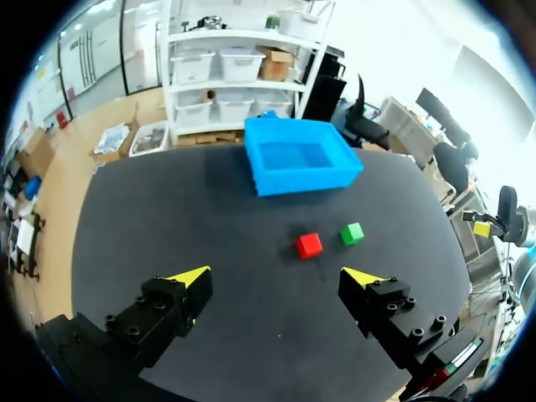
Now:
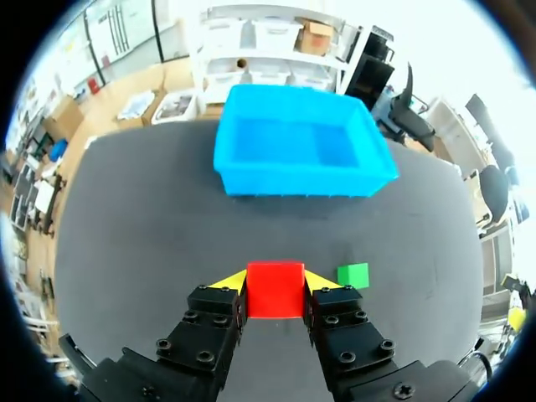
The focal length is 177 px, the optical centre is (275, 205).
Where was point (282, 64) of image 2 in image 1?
[246, 92]
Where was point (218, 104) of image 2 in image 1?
[189, 135]
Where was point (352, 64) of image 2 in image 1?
[309, 85]
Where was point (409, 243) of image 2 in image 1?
[382, 212]
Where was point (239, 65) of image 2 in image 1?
[208, 96]
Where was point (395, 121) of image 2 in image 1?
[351, 129]
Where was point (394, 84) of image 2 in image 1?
[346, 96]
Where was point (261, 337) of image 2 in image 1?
[308, 288]
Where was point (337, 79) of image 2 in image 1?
[296, 100]
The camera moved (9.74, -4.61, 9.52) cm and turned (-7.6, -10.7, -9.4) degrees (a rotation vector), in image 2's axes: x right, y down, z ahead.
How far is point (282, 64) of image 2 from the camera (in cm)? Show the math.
In image 1: (246, 92)
Lens distortion: too large to triangulate
Depth by eye ≈ 108.6 cm
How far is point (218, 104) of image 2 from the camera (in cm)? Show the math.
In image 1: (189, 135)
Lens distortion: too large to triangulate
Depth by eye ≈ 128.2 cm
